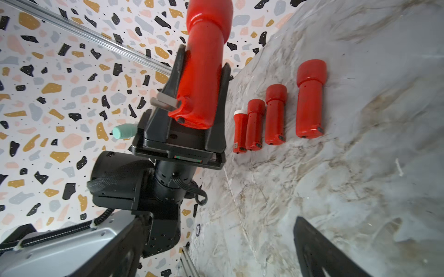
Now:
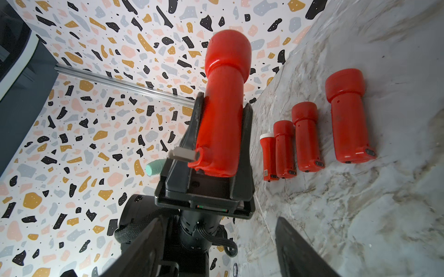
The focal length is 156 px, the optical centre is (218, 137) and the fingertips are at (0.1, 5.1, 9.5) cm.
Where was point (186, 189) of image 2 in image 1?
[165, 138]
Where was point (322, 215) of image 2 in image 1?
[278, 179]
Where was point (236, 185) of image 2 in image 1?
[211, 138]
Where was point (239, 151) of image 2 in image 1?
[216, 107]
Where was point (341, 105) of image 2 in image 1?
[307, 90]
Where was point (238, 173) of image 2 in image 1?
[213, 127]
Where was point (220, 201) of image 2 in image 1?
[196, 152]
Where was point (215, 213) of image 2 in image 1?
[190, 163]
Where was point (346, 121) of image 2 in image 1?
[307, 104]
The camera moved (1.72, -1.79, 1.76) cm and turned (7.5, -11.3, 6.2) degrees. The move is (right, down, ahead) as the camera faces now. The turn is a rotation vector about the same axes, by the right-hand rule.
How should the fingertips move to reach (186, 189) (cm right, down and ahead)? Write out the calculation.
Match in image 1: (165, 138)
Lens distortion: small, but non-square pixels can throw off triangulation
Depth ≈ 13.5 cm
Right of the camera ≈ -2.8 cm
Down from the camera ≈ 4.2 cm
Offset = (right, down, depth) - fingertips = (-2.8, 4.2, 13.5) - (0.1, 5.1, 9.5) = (-2.9, -0.9, 4.0) cm
Between the fingers? no
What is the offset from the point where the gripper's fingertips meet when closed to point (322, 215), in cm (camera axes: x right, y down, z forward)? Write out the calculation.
Match in image 1: (278, 179)
Lens distortion: small, but non-square pixels can throw off triangulation
Depth ≈ 24.8 cm
Right of the camera ≈ 16.6 cm
Down from the camera ≈ 11.6 cm
Offset = (right, down, depth) - fingertips = (16.6, 11.6, 24.8) - (0.1, 5.1, 9.5) = (16.5, 6.5, 15.3) cm
Between the fingers? no
